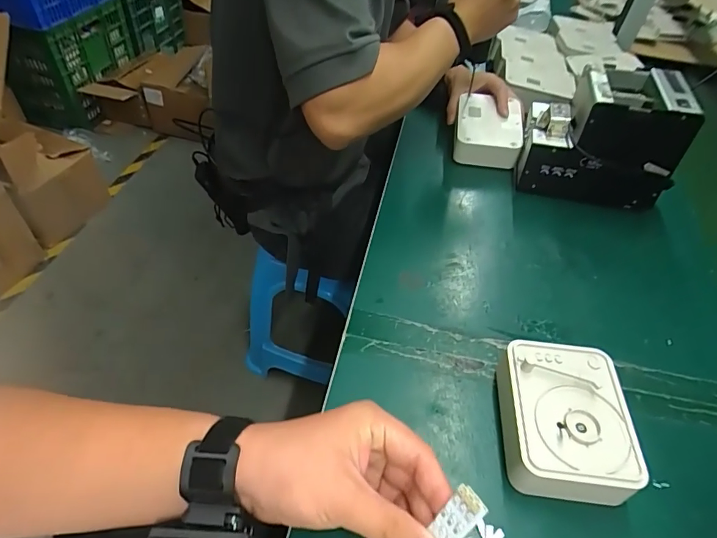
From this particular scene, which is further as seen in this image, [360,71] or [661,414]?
[360,71]

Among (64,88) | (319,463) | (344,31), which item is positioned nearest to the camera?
(319,463)

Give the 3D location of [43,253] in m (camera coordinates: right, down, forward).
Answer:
(-0.972, -0.048, 1.393)

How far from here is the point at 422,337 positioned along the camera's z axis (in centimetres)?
47.7

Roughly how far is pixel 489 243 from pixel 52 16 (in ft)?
6.103

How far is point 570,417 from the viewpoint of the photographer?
0.377 metres

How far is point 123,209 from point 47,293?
41.2cm

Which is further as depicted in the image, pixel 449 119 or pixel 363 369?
pixel 449 119

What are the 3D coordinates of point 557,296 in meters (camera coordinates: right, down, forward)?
(0.227, 0.032, 0.516)

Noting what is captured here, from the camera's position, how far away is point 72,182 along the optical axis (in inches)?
58.99

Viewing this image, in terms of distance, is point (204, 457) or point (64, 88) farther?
point (64, 88)

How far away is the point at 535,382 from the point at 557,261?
0.210m

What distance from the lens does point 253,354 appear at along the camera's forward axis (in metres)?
1.116

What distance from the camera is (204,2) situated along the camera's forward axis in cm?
216.2

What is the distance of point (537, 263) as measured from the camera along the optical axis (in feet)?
1.798

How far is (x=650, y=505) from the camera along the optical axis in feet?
1.218

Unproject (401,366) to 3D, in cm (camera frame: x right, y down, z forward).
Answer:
(4.3, 9.8, 45.4)

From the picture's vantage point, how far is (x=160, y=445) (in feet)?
0.973

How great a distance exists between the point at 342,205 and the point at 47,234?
111.2 centimetres

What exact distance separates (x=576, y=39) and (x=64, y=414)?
39.38 inches

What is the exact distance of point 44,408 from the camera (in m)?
0.322

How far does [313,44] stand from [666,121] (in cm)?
42.0

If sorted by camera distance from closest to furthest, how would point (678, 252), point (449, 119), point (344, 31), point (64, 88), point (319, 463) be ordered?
point (319, 463) < point (344, 31) < point (678, 252) < point (449, 119) < point (64, 88)
